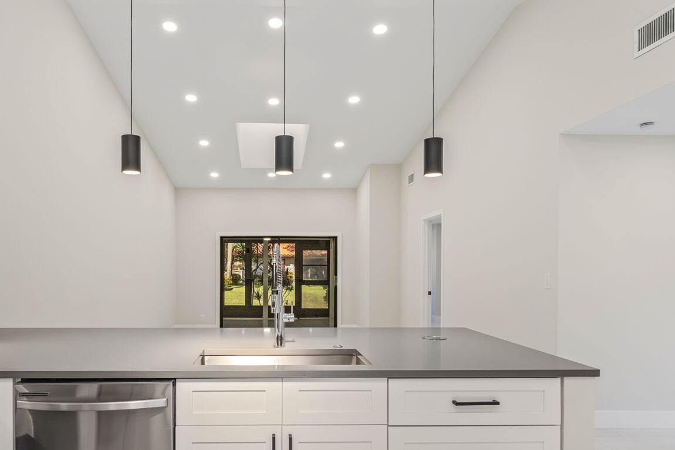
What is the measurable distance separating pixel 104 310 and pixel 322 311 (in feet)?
19.0

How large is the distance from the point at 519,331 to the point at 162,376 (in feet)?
11.8

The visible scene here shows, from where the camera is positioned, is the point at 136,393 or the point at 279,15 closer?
the point at 136,393

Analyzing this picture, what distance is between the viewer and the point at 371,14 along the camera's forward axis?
4865 mm

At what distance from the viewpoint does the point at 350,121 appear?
7.00m

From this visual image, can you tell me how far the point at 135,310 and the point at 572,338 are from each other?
4.62m

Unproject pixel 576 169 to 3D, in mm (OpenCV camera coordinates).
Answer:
(1812, -396, 4284)

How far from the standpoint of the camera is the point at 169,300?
8599 millimetres

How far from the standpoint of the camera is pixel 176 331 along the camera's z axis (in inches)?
114

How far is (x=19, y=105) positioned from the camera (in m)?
3.32

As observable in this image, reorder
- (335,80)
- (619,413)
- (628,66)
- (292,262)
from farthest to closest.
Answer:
(292,262) > (335,80) > (619,413) > (628,66)

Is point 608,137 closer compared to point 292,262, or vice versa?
point 608,137

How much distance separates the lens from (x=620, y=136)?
438 cm

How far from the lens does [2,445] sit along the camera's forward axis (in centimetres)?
169

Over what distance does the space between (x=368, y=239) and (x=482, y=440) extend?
6.76 metres

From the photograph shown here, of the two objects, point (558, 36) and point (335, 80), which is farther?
point (335, 80)

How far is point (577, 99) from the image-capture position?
409 cm

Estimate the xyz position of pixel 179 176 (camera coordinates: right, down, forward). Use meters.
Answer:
(-2.76, -0.80, 8.80)

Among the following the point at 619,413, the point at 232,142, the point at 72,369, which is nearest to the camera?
the point at 72,369

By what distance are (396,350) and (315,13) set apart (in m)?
3.46

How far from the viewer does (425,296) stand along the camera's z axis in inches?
286

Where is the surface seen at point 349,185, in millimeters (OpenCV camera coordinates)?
(175, -692, 9935)

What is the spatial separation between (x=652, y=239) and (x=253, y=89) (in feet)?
13.6
